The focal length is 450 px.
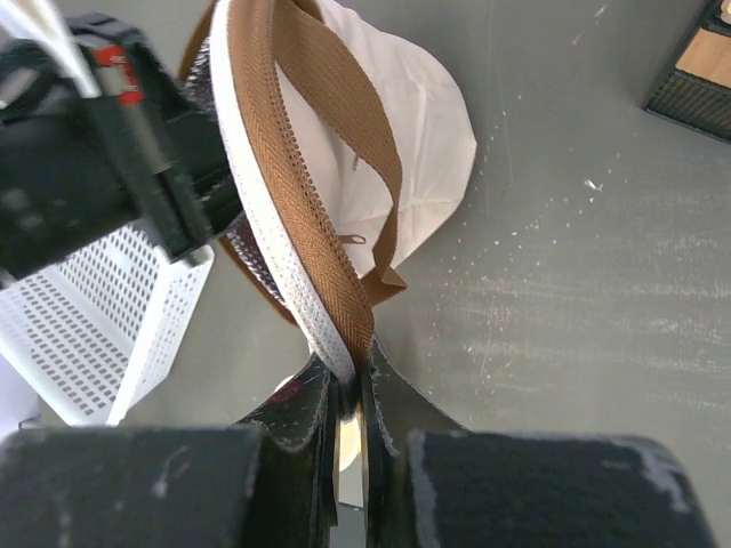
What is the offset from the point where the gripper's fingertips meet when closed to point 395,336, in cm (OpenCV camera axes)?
(3.2, 3.4, 27.0)

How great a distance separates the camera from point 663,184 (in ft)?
1.032

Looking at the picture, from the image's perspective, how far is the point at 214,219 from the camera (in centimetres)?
22.5

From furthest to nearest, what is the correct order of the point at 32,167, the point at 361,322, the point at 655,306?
1. the point at 655,306
2. the point at 32,167
3. the point at 361,322

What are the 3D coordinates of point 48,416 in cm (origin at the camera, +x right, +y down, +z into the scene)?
(-50.9, 22.2, 71.1)

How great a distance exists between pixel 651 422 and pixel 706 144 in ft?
0.673

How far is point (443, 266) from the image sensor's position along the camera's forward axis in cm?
39.1

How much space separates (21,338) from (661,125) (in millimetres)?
688

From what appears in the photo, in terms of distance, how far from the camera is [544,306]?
0.360m

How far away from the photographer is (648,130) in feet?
1.031

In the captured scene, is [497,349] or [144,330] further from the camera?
[144,330]

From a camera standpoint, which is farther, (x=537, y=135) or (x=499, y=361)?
(x=499, y=361)

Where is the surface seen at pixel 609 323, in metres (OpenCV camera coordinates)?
(0.187, 0.035, 0.341)

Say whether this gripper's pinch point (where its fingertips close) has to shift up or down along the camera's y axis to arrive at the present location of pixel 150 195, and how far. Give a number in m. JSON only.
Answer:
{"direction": "up", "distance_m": 0.054}

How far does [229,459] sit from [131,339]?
0.615 metres

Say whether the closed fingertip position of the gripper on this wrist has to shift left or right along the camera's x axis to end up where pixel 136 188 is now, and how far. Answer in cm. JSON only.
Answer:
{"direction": "left", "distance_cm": 8.8}

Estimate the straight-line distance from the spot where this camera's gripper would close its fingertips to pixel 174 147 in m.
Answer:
0.112

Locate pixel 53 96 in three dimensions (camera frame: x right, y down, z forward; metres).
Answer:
(-0.122, -0.071, 0.173)

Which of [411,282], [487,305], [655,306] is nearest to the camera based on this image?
[655,306]

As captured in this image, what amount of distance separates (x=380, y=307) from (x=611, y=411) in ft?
0.682

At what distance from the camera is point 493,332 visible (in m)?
0.380

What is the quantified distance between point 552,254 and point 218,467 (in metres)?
0.358

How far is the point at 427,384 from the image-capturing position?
1.352ft

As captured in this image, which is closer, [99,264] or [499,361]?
[499,361]

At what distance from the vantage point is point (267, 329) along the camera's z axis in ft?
1.585

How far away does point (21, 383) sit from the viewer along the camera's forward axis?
726 mm
